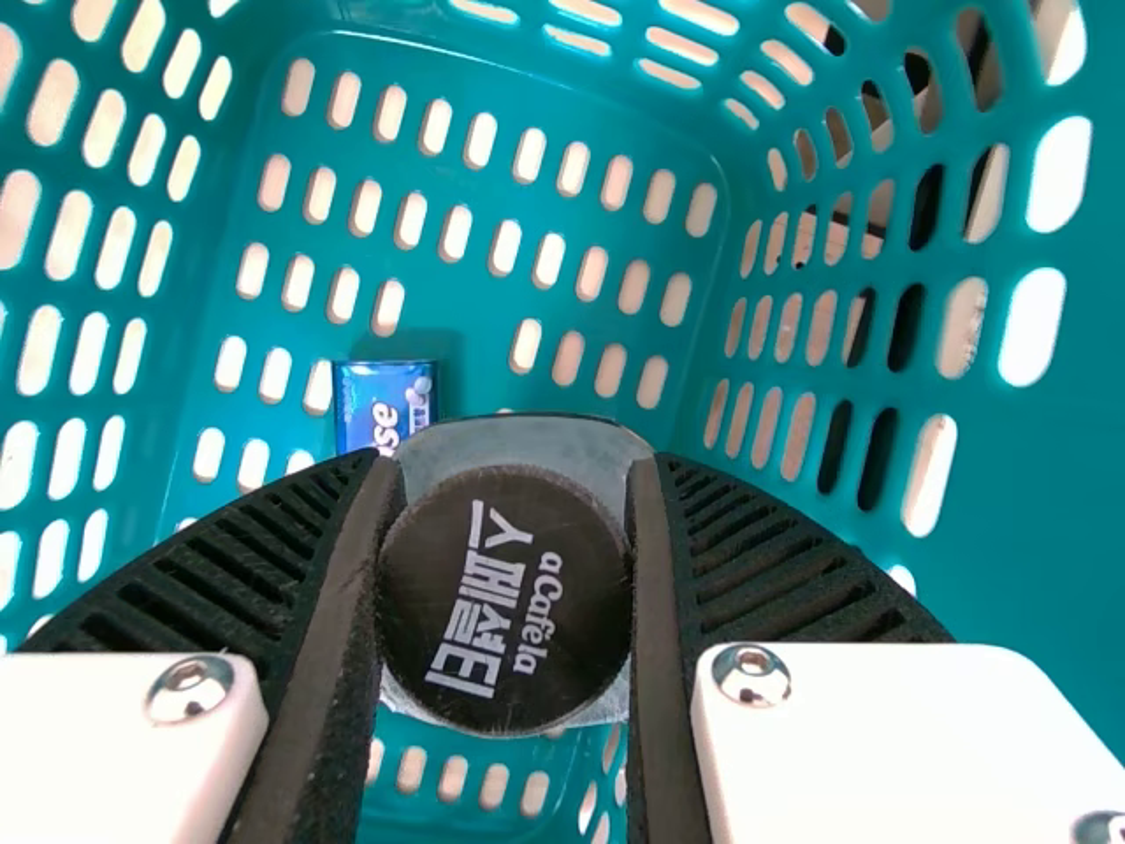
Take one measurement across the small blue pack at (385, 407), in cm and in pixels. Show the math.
Actual span ~ 3.7 cm
Edges: (334, 407), (436, 407)
Apparent span = 436 - 334 = 102 px
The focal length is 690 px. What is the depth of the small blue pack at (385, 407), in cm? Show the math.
Distance = focal length * actual span / apparent span = 690 * 3.7 / 102 = 25.0 cm
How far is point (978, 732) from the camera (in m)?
0.061
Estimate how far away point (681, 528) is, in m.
0.102
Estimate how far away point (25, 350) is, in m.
0.190
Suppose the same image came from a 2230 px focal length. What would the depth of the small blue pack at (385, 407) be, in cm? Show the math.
Distance = focal length * actual span / apparent span = 2230 * 3.7 / 102 = 80.9 cm
